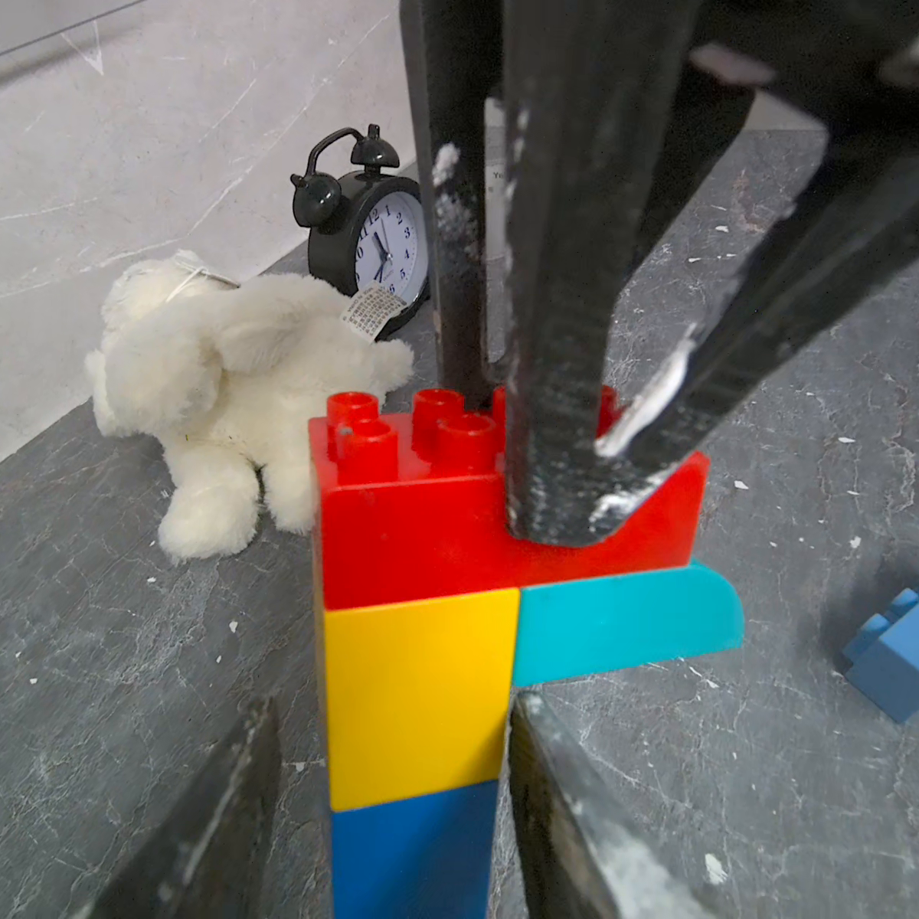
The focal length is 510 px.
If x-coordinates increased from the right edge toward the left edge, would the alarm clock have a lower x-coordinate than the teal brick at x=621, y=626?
no
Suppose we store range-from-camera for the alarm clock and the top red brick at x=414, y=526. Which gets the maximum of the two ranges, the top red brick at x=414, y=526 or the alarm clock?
the alarm clock
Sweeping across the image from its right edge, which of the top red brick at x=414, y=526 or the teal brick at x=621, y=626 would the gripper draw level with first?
the teal brick
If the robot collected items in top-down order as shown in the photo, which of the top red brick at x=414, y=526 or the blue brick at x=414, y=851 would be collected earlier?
the top red brick
